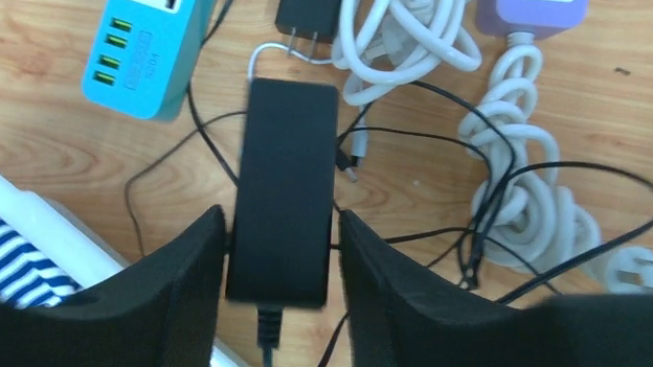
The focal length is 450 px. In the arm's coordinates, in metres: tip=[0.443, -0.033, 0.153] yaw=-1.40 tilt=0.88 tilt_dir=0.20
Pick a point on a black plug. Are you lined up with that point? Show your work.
Black plug: at (307, 17)
Going straight down, the gripper lands at: (281, 216)
Gap right in the picture ≈ 0.008 m
Gap up in the picture ≈ 0.099 m
Picture right, in the arm's axes = (cos(yaw), sin(yaw)) = (cos(-1.40), sin(-1.40)) = (0.170, -0.985)
Picture up, in the arm's axes = (-sin(yaw), cos(yaw)) = (0.985, 0.170)
Move = gap right · picture right + gap up · picture up = 0.008 · (0.170, -0.985) + 0.099 · (0.985, 0.170) = (0.099, 0.009) m
New position = tip + move = (0.443, -0.033) + (0.099, 0.009) = (0.542, -0.024) m
Distance to move = √(0.099² + 0.009²) = 0.099 m
Lined up (within 0.02 m)? 0.099 ≥ 0.02, so no
